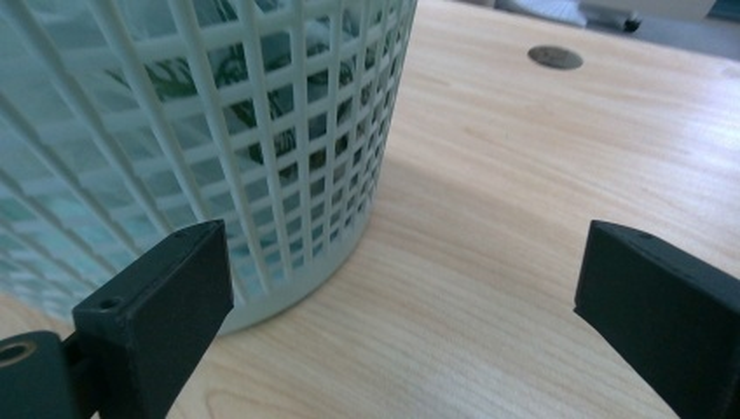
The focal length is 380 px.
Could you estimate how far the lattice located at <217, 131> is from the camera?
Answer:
Roughly 95 mm from the viewpoint.
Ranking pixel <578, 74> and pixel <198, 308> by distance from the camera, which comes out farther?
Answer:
Pixel <578, 74> is farther.
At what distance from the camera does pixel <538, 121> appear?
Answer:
Its depth is about 281 mm.
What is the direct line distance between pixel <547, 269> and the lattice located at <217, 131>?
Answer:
Approximately 169 mm.
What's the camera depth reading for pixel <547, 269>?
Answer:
It's 193 mm away.
